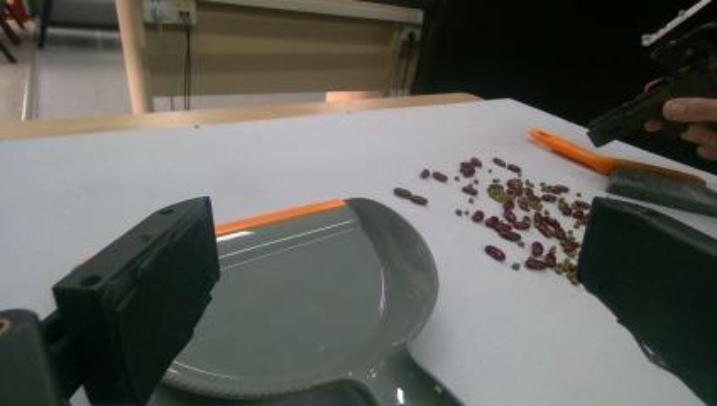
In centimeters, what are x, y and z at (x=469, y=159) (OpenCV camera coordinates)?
(12.9, -5.0, 42.6)

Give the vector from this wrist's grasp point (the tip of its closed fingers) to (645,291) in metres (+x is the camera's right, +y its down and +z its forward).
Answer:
(0.050, 0.017, -0.036)

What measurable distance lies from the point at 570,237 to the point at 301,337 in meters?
0.244

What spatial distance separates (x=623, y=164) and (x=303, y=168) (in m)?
0.385

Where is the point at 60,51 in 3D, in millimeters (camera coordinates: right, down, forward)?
(-2351, -1195, 2870)

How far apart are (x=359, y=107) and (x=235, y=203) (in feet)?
1.206

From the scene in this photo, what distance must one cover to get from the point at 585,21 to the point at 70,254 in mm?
1337

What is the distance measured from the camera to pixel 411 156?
409 millimetres

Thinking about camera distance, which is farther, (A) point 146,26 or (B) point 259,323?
(A) point 146,26

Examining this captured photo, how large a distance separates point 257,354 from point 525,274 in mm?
187

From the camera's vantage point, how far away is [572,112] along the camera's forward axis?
45.41 inches

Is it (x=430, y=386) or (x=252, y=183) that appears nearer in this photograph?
(x=430, y=386)

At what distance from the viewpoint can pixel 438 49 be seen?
1531 mm

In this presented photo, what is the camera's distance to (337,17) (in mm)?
1637

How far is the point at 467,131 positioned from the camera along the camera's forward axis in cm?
51.8

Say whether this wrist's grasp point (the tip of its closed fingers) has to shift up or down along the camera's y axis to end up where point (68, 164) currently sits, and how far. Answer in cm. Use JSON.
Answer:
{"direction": "up", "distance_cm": 3.2}

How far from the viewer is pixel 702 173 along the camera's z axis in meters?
0.510

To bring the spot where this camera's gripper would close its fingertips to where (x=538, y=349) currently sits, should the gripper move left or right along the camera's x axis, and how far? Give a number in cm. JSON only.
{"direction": "right", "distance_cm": 9.1}

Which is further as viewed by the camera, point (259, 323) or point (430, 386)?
point (259, 323)

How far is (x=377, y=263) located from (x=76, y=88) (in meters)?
2.780

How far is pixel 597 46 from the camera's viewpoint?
1.066 metres

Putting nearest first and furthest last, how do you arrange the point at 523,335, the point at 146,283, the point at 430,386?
the point at 146,283
the point at 430,386
the point at 523,335

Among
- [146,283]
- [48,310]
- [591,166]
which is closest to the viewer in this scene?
[146,283]

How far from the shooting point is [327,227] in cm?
26.6

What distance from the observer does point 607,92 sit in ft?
3.493

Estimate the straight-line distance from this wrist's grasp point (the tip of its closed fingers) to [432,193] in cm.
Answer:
23.8

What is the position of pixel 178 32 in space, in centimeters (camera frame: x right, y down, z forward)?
(-65.6, -62.0, 132.8)
